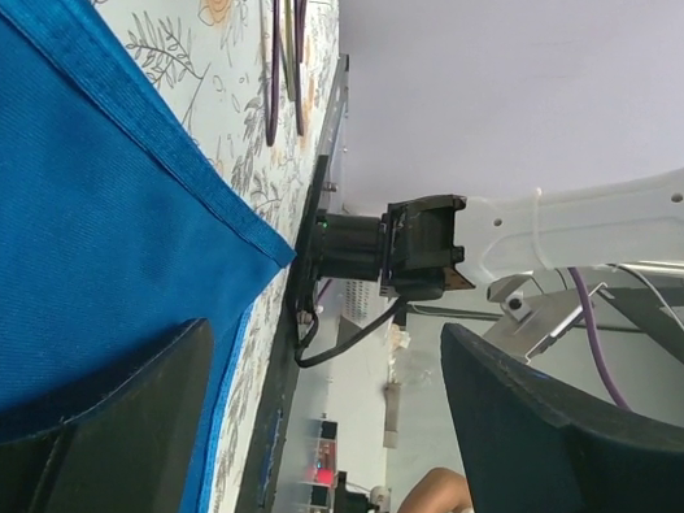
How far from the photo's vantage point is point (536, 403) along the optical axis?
85 mm

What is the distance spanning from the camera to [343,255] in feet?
1.53

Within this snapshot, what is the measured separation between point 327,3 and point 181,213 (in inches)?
15.87

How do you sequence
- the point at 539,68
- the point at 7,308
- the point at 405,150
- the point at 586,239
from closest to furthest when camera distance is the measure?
1. the point at 7,308
2. the point at 586,239
3. the point at 539,68
4. the point at 405,150

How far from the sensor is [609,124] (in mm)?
657

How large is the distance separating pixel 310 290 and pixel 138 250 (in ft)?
1.06

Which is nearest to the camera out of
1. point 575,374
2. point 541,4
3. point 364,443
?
point 541,4

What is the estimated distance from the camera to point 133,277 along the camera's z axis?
0.401 feet

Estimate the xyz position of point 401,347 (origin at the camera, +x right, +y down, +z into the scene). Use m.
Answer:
(0.319, 0.488, 2.731)

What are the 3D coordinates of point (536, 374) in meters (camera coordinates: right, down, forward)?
(0.039, 0.023, 0.101)

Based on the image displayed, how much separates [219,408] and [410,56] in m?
0.55

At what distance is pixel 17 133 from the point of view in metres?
0.08

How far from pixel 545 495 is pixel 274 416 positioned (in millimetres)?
325

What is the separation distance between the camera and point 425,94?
67.5cm

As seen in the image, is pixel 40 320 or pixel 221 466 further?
pixel 221 466

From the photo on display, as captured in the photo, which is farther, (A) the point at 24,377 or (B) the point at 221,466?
(B) the point at 221,466

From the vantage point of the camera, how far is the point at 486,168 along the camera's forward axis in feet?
2.43

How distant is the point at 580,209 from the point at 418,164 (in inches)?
15.65

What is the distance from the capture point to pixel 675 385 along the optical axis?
2.84 metres

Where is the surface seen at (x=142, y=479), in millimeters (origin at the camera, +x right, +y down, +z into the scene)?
(-37, 41, 91)

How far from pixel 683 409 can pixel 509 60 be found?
116.19 inches

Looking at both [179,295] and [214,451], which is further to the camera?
[214,451]

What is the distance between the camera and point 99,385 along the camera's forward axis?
0.297ft
